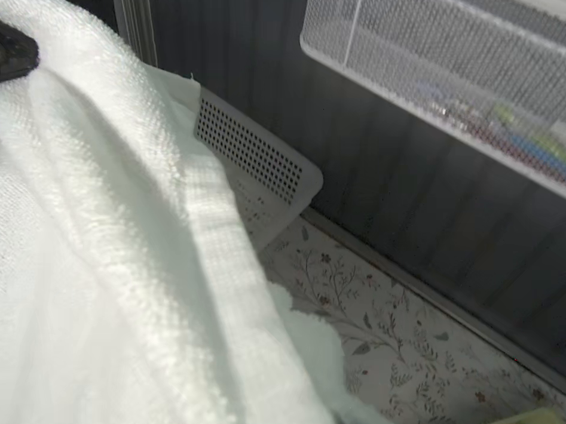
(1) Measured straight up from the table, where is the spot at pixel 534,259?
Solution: 152mm.
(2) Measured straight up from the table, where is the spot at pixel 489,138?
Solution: 354mm.
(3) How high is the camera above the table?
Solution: 574mm.
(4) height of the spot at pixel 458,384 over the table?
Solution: 0mm.
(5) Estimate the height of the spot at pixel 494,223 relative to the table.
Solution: 170mm.
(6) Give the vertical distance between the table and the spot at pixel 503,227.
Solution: 171mm.
